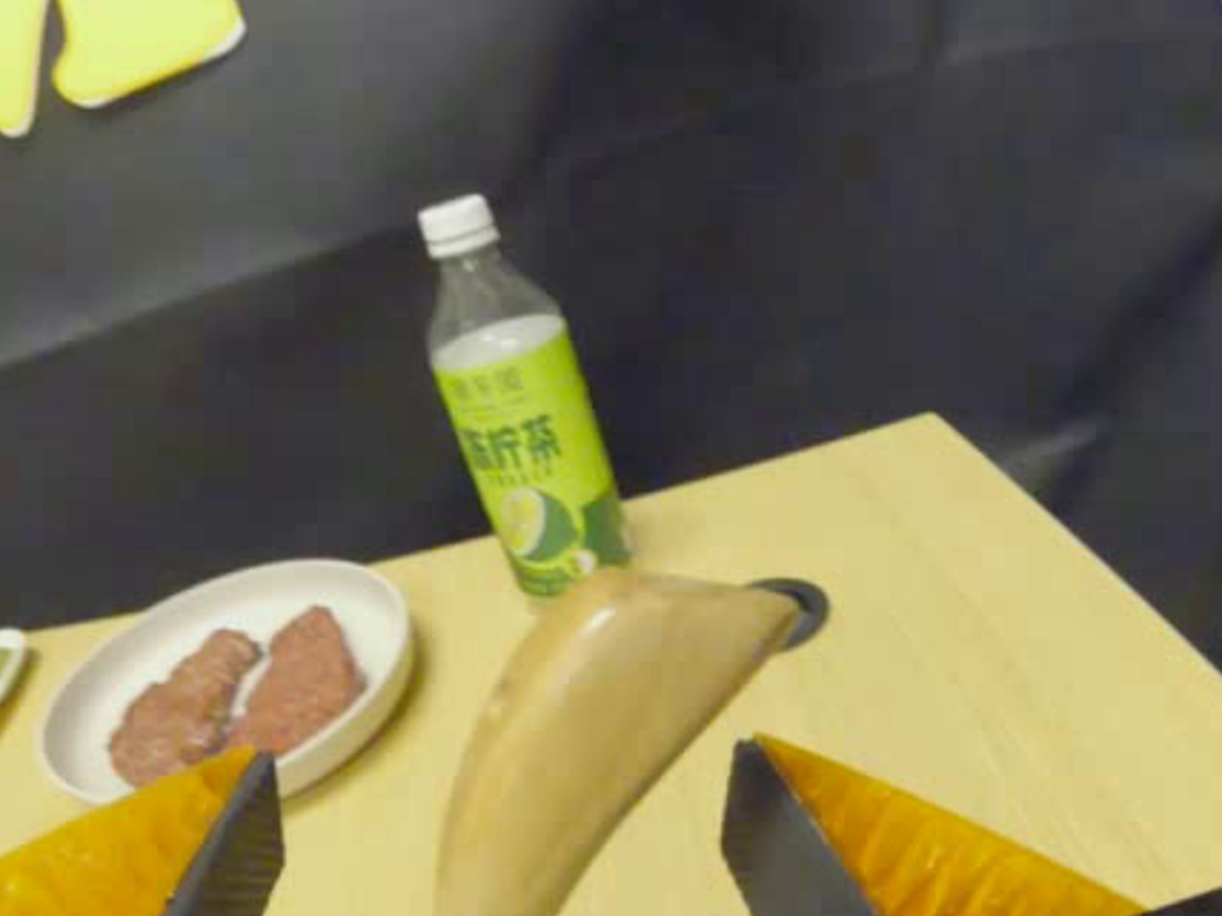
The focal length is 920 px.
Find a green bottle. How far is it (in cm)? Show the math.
Pixel: (496, 324)
Edges: (450, 414), (580, 371)
Size in pixels = √((580 − 450)² + (414 − 371)²) = 137 px
Physical size ≈ 6.2 cm
Depth = focal length × physical size ÷ size in pixels = 920 × 6.2 ÷ 137 = 41.6 cm
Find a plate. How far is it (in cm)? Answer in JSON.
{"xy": [256, 596], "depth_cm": 51.5}
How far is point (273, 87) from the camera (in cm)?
59.9
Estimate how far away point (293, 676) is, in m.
0.424
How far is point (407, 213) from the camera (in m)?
0.626
